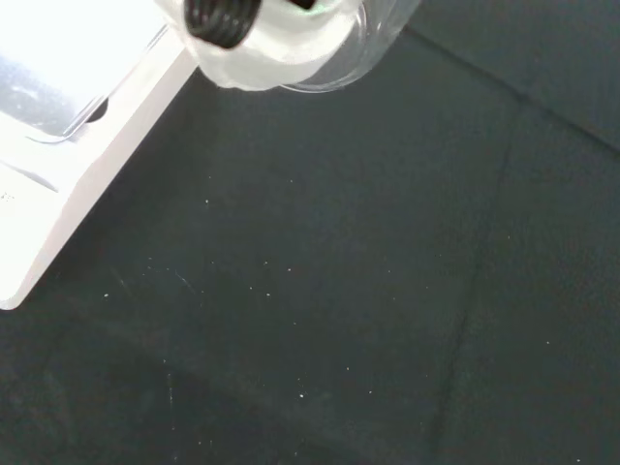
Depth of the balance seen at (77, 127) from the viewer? It's about 292 millimeters away.
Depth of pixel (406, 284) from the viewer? It's about 411 millimeters away.
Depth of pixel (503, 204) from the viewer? It's about 472 millimeters away.
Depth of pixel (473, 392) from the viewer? It's about 394 millimeters away.
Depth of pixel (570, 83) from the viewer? It's about 565 millimeters away.
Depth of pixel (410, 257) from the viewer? It's about 422 millimeters away.
